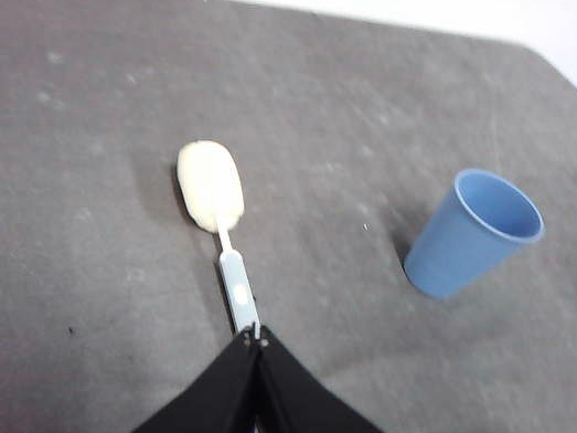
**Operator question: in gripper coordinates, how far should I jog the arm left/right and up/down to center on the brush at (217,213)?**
3.2 centimetres to the left / 5.5 centimetres down

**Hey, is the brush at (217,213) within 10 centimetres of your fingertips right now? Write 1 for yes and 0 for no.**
0

